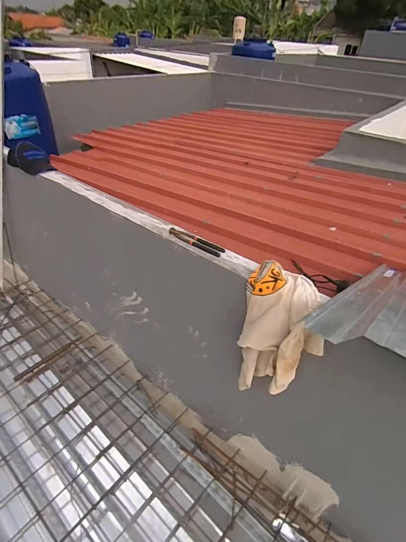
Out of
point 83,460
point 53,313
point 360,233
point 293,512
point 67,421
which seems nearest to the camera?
point 293,512

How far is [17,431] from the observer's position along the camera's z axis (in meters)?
1.683

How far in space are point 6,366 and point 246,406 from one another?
1.540 m

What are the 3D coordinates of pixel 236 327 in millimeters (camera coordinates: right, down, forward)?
(143, 246, 1349)

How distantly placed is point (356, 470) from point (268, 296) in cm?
90.9

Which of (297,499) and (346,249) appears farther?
(346,249)

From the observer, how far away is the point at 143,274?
1.545m

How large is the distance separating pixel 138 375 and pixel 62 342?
65.3cm

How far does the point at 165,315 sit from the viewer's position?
5.190 ft

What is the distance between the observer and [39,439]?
161.8 cm

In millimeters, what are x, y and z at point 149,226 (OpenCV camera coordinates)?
(-210, -175, 1229)

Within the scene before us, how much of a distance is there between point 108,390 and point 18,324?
85.5 centimetres

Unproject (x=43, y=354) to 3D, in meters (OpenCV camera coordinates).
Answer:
(-1.044, 0.544, 2.042)

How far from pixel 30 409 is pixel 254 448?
1233mm

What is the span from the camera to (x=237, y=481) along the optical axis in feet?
4.721

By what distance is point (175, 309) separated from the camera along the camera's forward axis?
1.546 meters

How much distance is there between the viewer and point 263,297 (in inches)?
37.58

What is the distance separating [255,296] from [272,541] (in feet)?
3.772

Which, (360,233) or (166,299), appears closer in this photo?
(166,299)

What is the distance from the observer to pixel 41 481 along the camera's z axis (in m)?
1.476

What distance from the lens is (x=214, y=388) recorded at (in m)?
1.535

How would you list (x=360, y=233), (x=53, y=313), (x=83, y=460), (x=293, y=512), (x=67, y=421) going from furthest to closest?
(x=53, y=313) > (x=360, y=233) > (x=67, y=421) > (x=83, y=460) > (x=293, y=512)

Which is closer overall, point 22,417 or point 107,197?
point 107,197
